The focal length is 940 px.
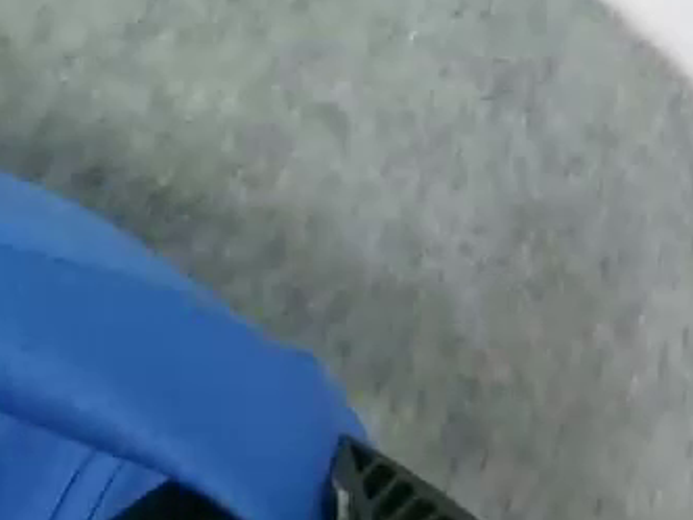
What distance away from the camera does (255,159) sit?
0.257m

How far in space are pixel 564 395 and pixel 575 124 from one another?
8.7 cm

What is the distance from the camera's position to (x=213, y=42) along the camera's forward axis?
0.843 feet

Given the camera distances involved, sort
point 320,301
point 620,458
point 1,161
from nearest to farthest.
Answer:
point 1,161, point 320,301, point 620,458

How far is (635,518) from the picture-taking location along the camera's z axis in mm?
291

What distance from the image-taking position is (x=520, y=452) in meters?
0.277

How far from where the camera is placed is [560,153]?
0.298 metres

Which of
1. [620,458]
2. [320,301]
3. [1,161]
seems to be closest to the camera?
[1,161]

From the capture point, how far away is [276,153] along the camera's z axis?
0.260 m

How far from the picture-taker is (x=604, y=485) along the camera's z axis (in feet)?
0.943

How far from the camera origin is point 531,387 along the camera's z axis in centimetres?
28.1

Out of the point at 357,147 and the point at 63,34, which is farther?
the point at 357,147

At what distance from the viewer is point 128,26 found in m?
0.248

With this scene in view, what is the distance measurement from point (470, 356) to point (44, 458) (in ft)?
0.416

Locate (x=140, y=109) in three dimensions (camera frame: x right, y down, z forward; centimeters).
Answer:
(-5.3, -3.9, 24.6)

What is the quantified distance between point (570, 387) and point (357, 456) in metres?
0.178

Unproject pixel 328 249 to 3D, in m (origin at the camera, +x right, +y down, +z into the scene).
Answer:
(-0.005, -0.003, 0.261)

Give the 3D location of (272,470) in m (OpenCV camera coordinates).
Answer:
(-0.010, 0.028, 0.123)

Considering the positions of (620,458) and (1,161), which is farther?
(620,458)

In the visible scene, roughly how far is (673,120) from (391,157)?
10.9cm

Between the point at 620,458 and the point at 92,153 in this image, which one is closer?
the point at 92,153

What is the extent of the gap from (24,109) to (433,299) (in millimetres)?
121

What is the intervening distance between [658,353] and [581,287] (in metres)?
0.036
